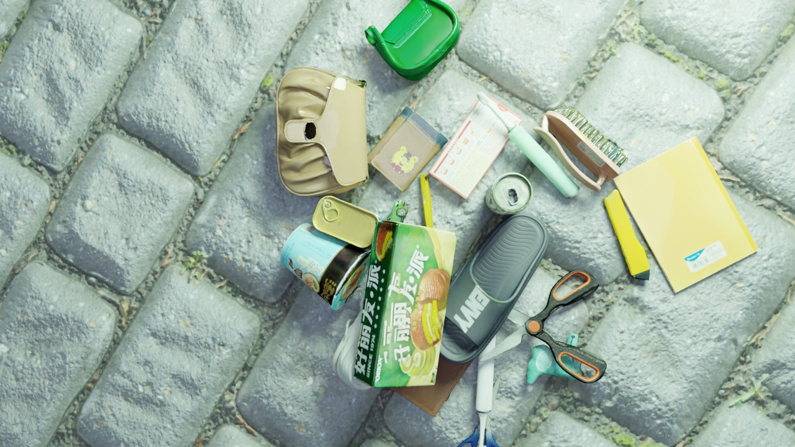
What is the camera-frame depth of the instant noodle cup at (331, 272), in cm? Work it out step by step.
Edge pixels: (289, 237), (357, 287)
Physical size across the view ≈ 13.6 cm
Apparent size = √((357 − 289)² + (287 − 237)²) = 84 px
Focal length ≈ 570 px
Depth = focal length × physical size ÷ apparent size = 570 × 13.6 ÷ 84 = 92.3 cm
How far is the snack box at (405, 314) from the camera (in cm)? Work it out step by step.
Edge pixels: (414, 224), (390, 387)
Physical size across the view ≈ 24.6 cm
Apparent size = √((414 − 390)² + (387 − 224)²) = 165 px
Depth = focal length × physical size ÷ apparent size = 570 × 24.6 ÷ 165 = 85.0 cm
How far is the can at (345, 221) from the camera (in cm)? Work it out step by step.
Edge pixels: (315, 209), (374, 233)
Physical size across the view ≈ 10.2 cm
Apparent size = √((374 − 315)² + (233 − 209)²) = 64 px
Depth = focal length × physical size ÷ apparent size = 570 × 10.2 ÷ 64 = 90.8 cm
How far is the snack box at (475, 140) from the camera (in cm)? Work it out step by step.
Edge pixels: (504, 106), (447, 186)
Physical size across the view ≈ 15.9 cm
Apparent size = √((504 − 447)² + (186 − 106)²) = 98 px
Depth = focal length × physical size ÷ apparent size = 570 × 15.9 ÷ 98 = 92.5 cm
